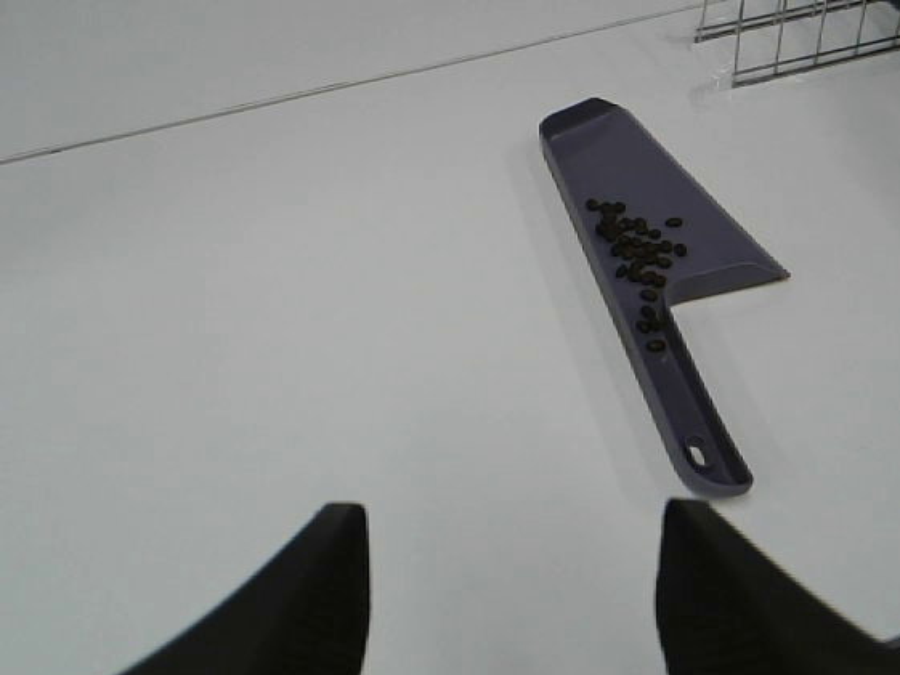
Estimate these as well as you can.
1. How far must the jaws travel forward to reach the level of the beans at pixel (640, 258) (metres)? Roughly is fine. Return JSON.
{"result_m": 0.40}
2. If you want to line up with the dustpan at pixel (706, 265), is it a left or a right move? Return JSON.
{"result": "right"}
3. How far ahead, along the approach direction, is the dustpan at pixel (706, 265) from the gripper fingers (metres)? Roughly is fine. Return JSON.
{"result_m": 0.40}
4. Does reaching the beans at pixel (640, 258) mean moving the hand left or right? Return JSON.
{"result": "right"}
